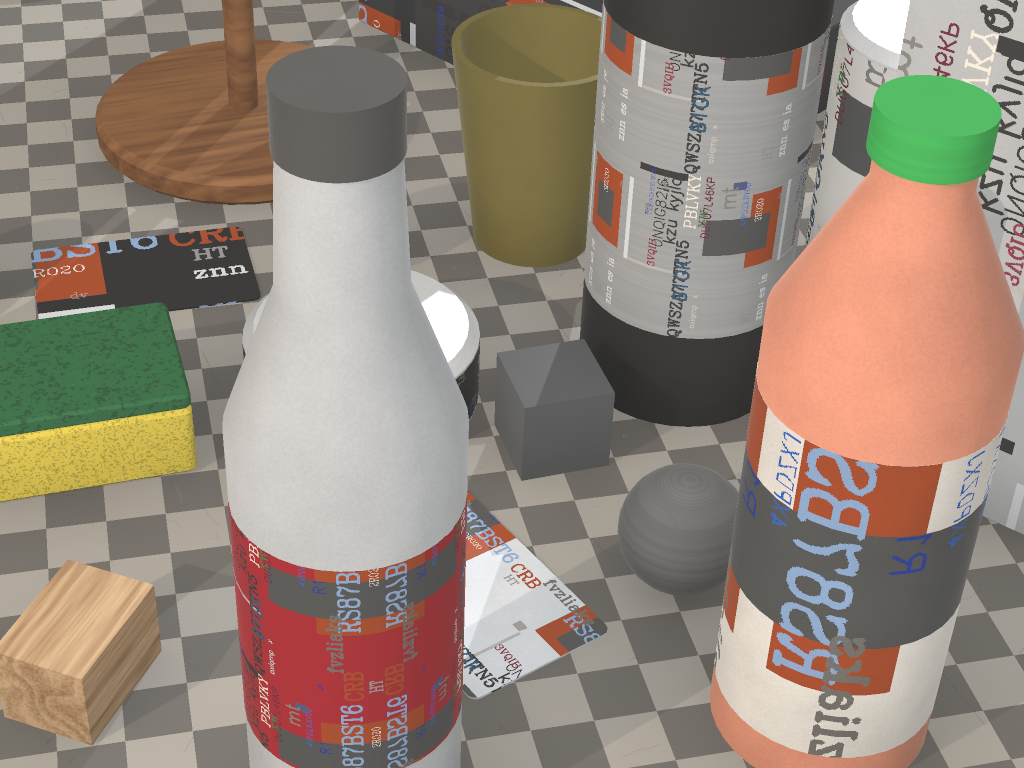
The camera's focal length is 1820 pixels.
Input: How much distance separates the camera from the cube located at (553, 409), in metres?
Output: roughly 0.626m
Input: What depth does the camera see the ball located at (679, 528) at, in metres?
Output: roughly 0.571m
Input: Is the cup located at (528, 128) farther from the camera than pixel (697, 667), or is it the other way around?
Output: the cup located at (528, 128)
